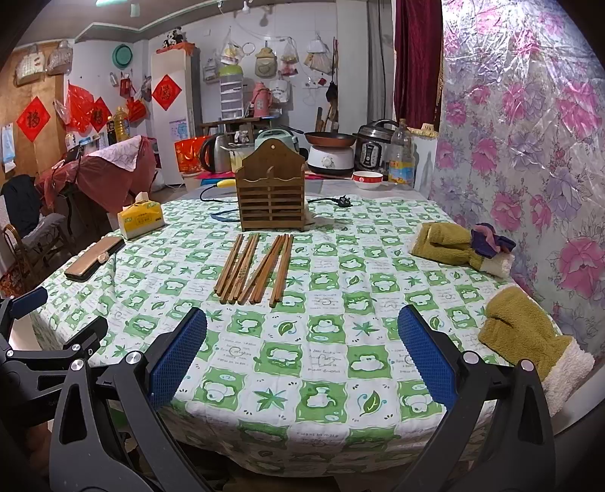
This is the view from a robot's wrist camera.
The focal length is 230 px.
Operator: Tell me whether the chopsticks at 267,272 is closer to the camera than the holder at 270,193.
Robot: Yep.
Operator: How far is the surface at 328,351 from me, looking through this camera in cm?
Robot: 23
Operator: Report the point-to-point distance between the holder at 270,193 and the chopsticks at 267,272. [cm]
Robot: 19
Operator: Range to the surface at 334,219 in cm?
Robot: 56
